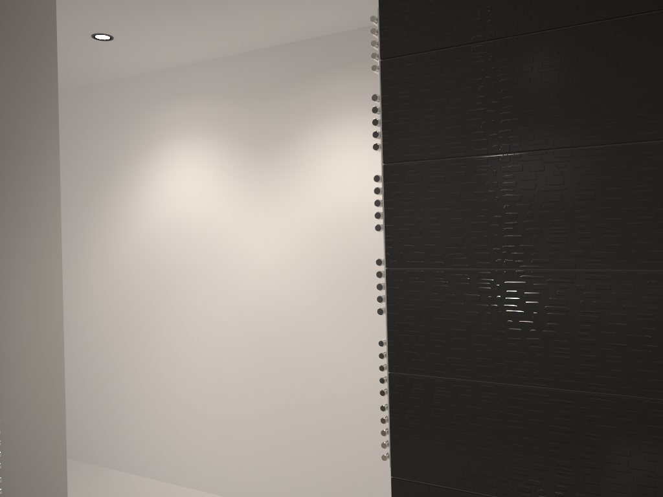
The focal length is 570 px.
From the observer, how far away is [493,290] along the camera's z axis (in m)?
1.41

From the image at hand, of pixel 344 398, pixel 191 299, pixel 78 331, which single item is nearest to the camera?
pixel 344 398

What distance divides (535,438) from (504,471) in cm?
12

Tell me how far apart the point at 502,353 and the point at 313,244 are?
172 cm

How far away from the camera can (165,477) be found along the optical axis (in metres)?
3.53

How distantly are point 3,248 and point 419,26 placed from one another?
143 cm

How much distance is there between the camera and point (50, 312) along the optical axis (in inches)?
76.7

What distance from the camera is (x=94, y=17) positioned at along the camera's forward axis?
2.66m

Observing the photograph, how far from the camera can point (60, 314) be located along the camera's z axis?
6.51 feet

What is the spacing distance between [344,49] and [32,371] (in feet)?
6.64

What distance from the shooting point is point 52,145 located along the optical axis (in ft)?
6.48

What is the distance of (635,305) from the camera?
1.26 m

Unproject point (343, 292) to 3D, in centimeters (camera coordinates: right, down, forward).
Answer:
(6, 32, 294)

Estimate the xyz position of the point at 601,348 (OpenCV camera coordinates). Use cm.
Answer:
(61, 27, 129)

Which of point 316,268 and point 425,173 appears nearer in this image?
point 425,173

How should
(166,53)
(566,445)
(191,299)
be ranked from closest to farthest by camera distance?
(566,445) → (166,53) → (191,299)

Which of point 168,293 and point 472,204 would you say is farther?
point 168,293

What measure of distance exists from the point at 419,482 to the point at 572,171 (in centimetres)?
88

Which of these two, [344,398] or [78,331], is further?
[78,331]

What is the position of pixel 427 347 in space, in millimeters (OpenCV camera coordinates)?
(249, 304, 1486)

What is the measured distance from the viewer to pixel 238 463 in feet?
10.7

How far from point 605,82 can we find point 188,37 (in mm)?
2243

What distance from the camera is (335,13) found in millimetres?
2681
